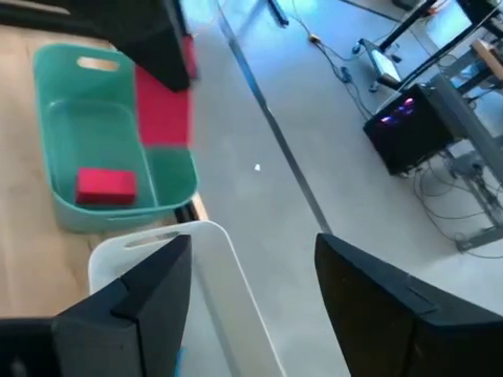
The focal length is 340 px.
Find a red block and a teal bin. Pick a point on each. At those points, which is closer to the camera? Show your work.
Red block: at (106, 186), depth ≈ 35.7 cm
Teal bin: at (87, 108), depth ≈ 43.1 cm
Comparison: 35.7 < 43.1
Closer: red block
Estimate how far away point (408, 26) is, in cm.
331.3
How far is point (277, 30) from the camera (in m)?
2.824
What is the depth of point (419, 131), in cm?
238.9
